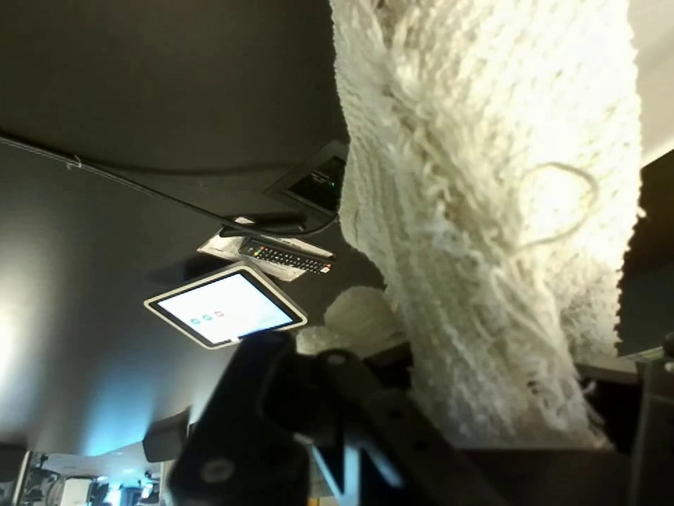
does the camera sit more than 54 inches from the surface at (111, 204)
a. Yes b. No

b

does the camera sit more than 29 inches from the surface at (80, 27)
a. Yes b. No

b

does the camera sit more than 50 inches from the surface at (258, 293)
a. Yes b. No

b

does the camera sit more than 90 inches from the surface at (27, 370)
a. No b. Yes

a

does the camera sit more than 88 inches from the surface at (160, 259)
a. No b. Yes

a

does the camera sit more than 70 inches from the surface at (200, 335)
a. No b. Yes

a

